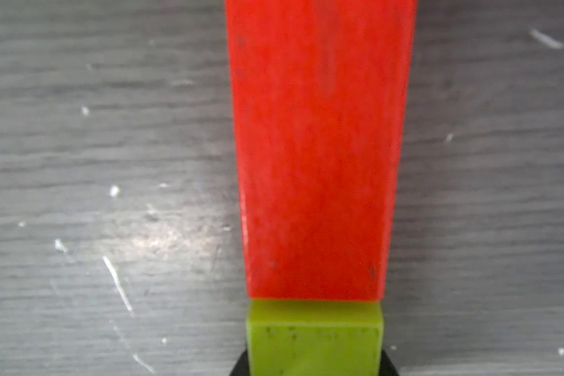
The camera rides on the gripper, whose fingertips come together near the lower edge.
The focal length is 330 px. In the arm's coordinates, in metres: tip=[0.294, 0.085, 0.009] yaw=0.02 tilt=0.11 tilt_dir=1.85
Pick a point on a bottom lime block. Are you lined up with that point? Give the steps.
Bottom lime block: pixel (317, 339)
Where the gripper would land: (322, 365)
Error right in the picture ≈ 0.000 m
Error up in the picture ≈ 0.026 m
Picture right, in the arm's axes = (cos(yaw), sin(yaw)) = (cos(0.02), sin(0.02)) = (1.000, 0.020)
Picture up, in the arm's axes = (-sin(yaw), cos(yaw)) = (-0.020, 1.000)
Move = error right * picture right + error up * picture up = 0.000 * (1.000, 0.020) + 0.026 * (-0.020, 1.000) = (-0.001, 0.026) m
New position = tip + move = (0.294, 0.085) + (-0.001, 0.026) = (0.293, 0.111) m
Distance to move = sqrt((-0.001)^2 + 0.026^2) = 0.026 m
Lined up (within 0.02 m)? 0.026 >= 0.02, so no
